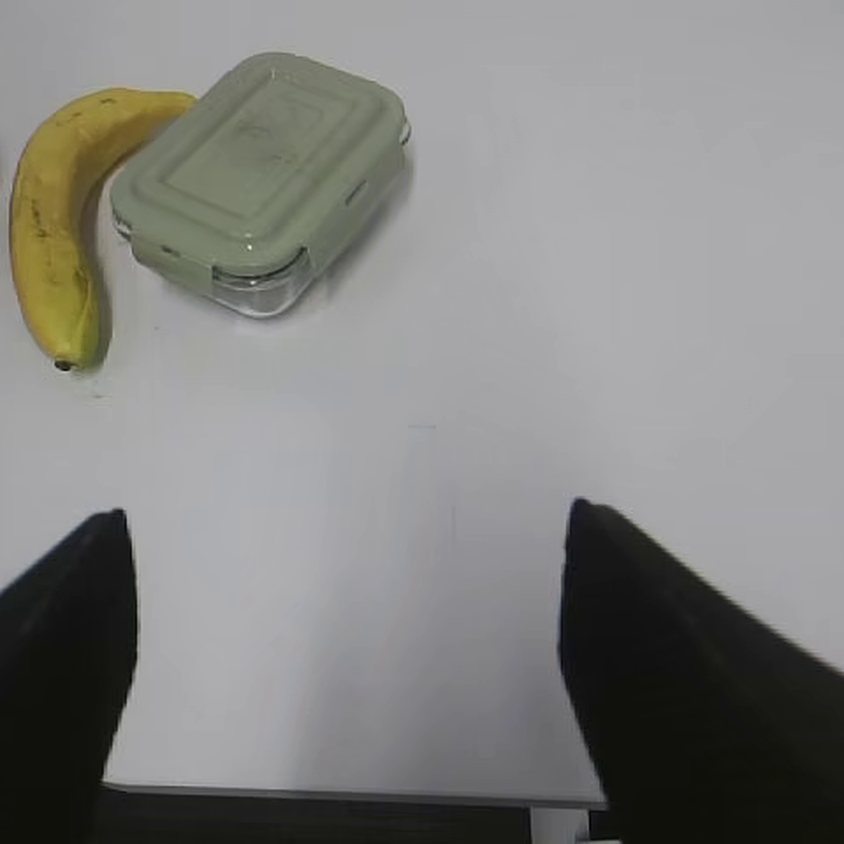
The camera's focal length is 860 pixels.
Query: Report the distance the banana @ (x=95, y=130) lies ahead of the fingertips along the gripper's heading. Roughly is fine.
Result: About 15 in.
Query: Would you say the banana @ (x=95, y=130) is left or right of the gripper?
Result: Left.
